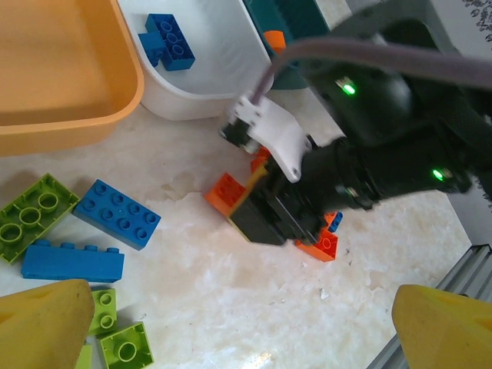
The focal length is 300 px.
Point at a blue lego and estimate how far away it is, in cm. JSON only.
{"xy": [104, 207], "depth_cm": 24.9}
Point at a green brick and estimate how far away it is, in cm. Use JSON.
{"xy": [26, 219], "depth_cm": 22.3}
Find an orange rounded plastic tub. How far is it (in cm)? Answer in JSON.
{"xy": [72, 76], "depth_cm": 29.1}
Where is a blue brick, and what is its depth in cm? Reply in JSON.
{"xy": [178, 58], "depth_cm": 34.7}
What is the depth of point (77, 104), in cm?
28.4
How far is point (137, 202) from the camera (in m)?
0.265
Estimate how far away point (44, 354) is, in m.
0.073
